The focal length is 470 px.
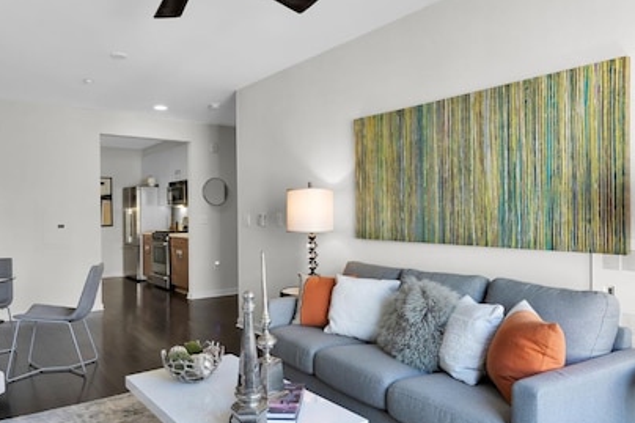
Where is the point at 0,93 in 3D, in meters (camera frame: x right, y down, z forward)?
(-3.58, -1.33, 5.18)

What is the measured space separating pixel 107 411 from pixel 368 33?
3229mm

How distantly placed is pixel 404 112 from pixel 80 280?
4.73 metres

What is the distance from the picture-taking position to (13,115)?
5.48m

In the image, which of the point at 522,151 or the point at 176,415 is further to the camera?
the point at 522,151

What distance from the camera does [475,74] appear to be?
299 cm

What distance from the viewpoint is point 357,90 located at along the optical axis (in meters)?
3.82

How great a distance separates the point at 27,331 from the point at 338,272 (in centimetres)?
344

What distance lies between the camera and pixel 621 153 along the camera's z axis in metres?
2.35

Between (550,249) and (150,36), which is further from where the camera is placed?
(150,36)

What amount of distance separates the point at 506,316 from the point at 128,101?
16.4ft

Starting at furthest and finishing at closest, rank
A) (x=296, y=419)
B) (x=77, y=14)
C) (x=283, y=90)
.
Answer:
1. (x=283, y=90)
2. (x=77, y=14)
3. (x=296, y=419)

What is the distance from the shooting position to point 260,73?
4680 millimetres

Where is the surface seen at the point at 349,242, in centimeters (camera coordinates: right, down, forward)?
(26, 26, 394)

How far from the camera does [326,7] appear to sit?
3.22 m

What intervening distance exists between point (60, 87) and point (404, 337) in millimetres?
4509

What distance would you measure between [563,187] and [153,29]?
2.93 meters

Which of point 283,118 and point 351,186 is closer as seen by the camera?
point 351,186

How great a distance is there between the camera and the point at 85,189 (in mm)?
5984

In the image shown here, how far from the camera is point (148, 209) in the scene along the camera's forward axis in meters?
8.79

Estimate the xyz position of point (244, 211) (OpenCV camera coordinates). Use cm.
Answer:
(-83, 0, 525)

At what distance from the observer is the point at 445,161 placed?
3.15 m

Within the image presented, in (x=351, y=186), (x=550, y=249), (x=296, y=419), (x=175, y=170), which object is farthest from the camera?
(x=175, y=170)
